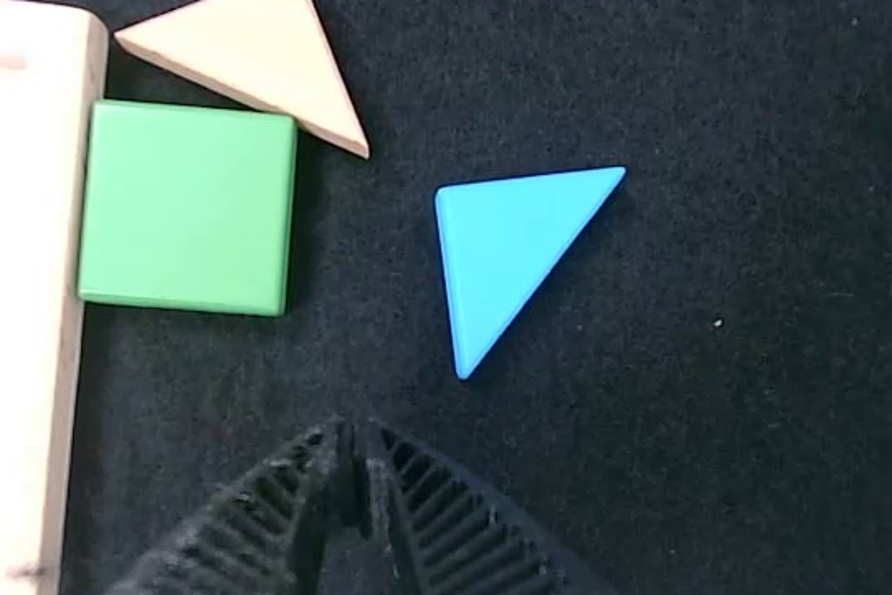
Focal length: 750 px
Which way must the small blue triangle @ (x=507, y=228) move to reach the green square, left or right?
=> Left
I need the tan triangle @ (x=250, y=42) at the small blue triangle @ (x=507, y=228). Do I move it left or right in the picture?
=> Right
Up or down in the image: which way must the tan triangle @ (x=250, y=42) move to reach the small blue triangle @ (x=507, y=228)?
=> Down
From the green square, is the tan triangle @ (x=250, y=42) down or up in the frame?
=> Up
At a 6 cm opening, is the green square narrow enough for the gripper fingers? Reply YES or NO.
=> YES
